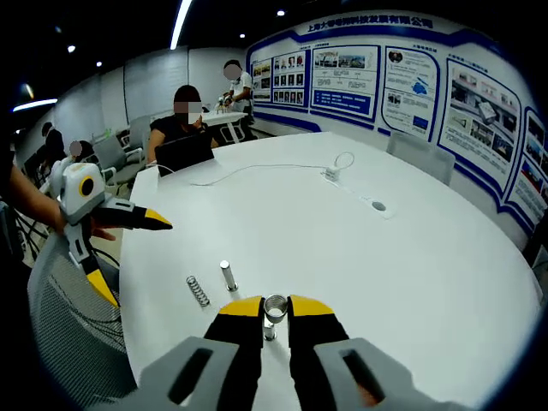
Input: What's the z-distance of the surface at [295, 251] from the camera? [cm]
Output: 30.3 centimetres
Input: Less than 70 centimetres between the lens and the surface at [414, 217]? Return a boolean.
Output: True
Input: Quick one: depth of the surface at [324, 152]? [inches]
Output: 28.7 inches
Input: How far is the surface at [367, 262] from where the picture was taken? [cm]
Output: 27.9 centimetres
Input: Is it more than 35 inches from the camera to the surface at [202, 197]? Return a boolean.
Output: False
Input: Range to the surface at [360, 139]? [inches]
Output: 82.5 inches
